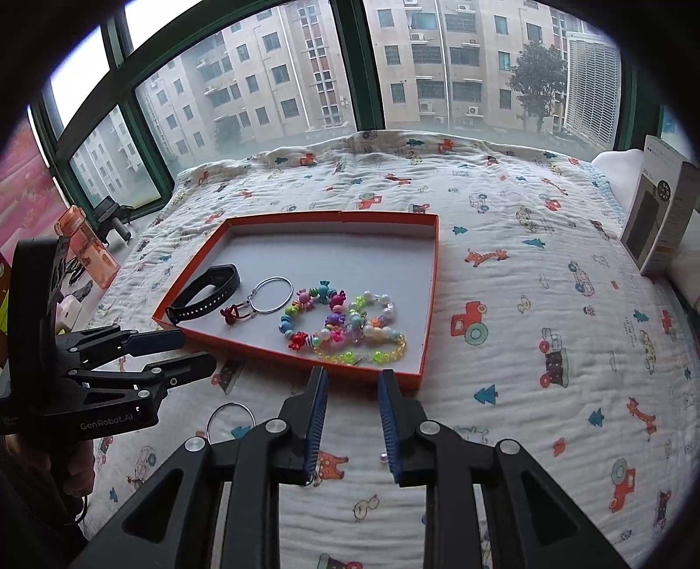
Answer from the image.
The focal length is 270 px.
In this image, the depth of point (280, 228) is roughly 0.352 m.
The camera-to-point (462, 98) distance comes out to 0.376 m.
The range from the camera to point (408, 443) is 0.073 m.
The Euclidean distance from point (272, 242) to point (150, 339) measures 0.211 m.
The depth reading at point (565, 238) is 0.260 m.
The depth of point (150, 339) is 0.177 m.
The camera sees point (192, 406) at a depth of 0.209 m.
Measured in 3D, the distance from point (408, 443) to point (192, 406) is 0.223 m.
